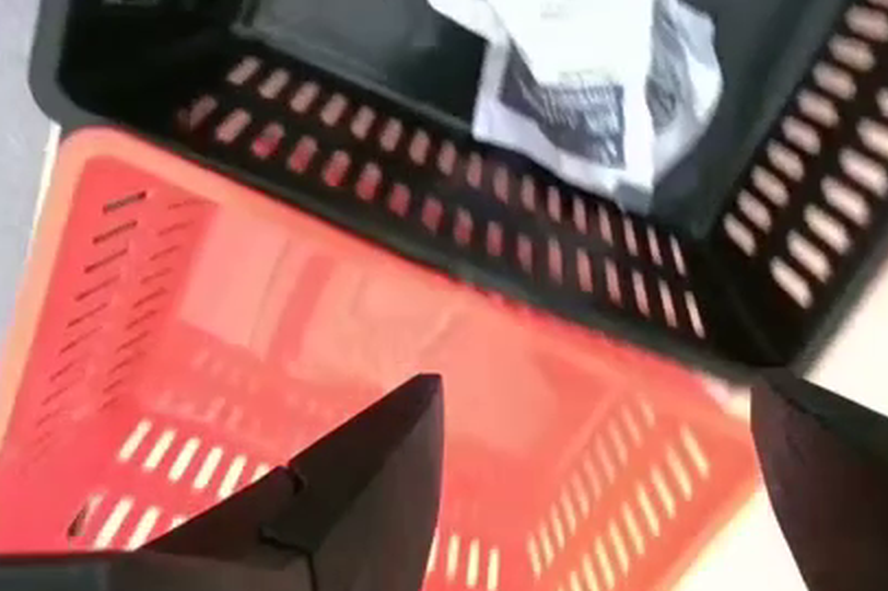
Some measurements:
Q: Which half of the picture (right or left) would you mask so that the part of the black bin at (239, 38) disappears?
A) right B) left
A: B
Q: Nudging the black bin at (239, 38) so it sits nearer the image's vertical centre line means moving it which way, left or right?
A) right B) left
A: A
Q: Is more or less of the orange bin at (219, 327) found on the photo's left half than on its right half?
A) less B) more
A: B
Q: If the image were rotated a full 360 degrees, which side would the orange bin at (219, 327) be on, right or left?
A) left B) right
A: A
